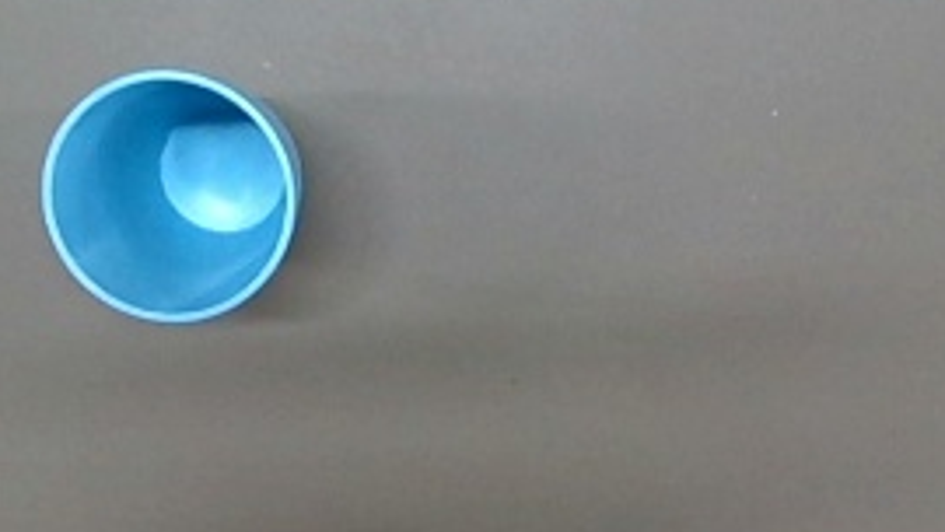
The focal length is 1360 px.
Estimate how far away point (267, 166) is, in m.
0.525
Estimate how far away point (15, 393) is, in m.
0.549
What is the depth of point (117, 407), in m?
0.552
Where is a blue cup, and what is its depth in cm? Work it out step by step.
Position in the image: (173, 169)
Edges: (171, 71), (171, 320)
Span in pixels = 320 − 71 = 249 px
True span ≈ 8.8 cm
Distance = focal length × true span ÷ span in pixels = 1360 × 8.8 ÷ 249 = 48.1 cm
